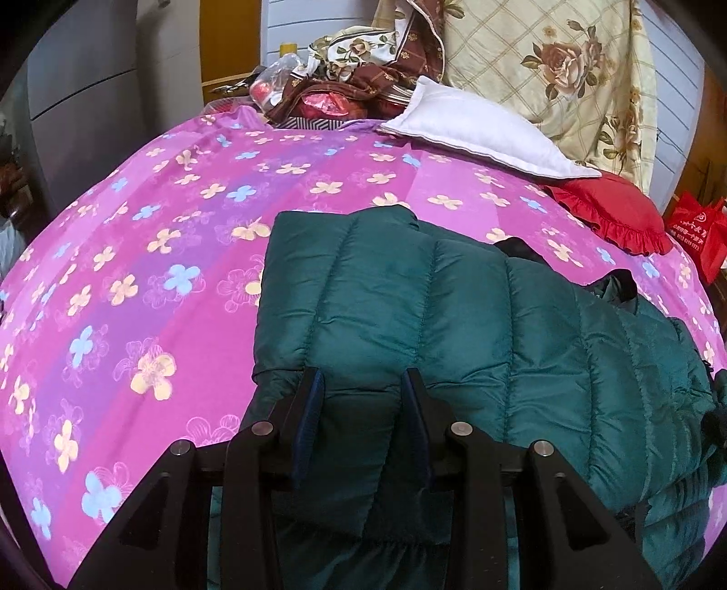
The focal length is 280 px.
The real-world distance between the pink flowered bedsheet at <136, 272> and the white pillow at <476, 131> is approximately 558 millimetres.
Of the pink flowered bedsheet at <136, 272> and the dark green quilted jacket at <455, 318>, the one with the larger depth is the pink flowered bedsheet.
The distance of the dark green quilted jacket at <455, 318> from the spot at <439, 281> is about 22 millimetres.
The depth of the spot at <300, 144> exceeds that of the spot at <179, 434> by 307 millimetres.
The white pillow at <476, 131> has a depth from the camera of 413 millimetres.
Between the spot at <322, 171> and the spot at <439, 281>, the one that comes first in depth is the spot at <439, 281>.
Measured point to point, the spot at <179, 434> and the spot at <322, 171> are 342 millimetres apart.
When the spot at <257, 342> and the spot at <181, 297> are compared by camera distance, the farther is the spot at <181, 297>.
